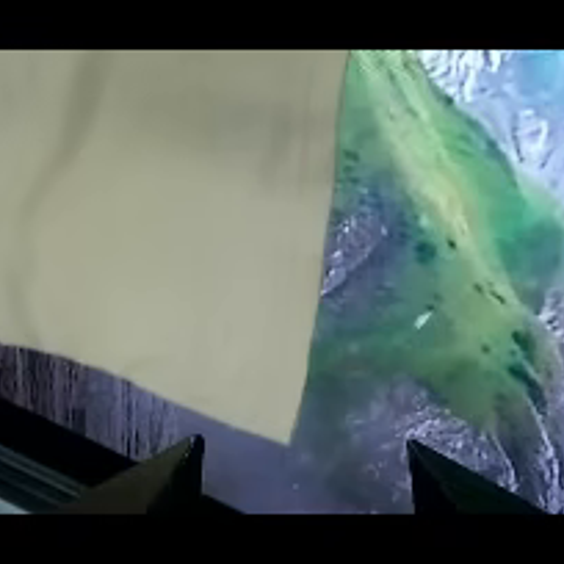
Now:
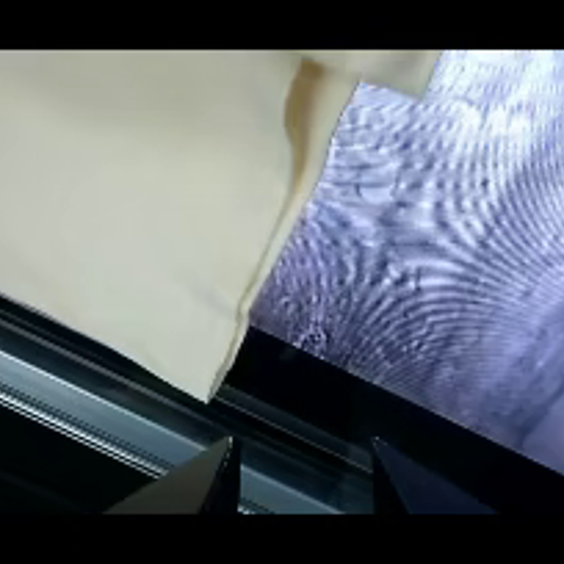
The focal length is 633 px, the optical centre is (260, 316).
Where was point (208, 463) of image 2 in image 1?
on the gripper
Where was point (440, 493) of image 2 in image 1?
on the gripper
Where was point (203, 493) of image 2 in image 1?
on the gripper
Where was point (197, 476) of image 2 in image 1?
on the gripper
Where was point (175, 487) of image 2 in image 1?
on the gripper
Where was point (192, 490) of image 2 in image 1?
on the gripper
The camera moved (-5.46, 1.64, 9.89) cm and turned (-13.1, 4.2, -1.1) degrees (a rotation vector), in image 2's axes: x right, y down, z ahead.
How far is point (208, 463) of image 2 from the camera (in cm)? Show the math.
In image 1: it moves with the camera, so can't triangulate
Depth ≈ 16.7 cm
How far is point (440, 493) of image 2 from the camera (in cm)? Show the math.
In image 1: it moves with the camera, so can't triangulate
Depth ≈ 14.6 cm
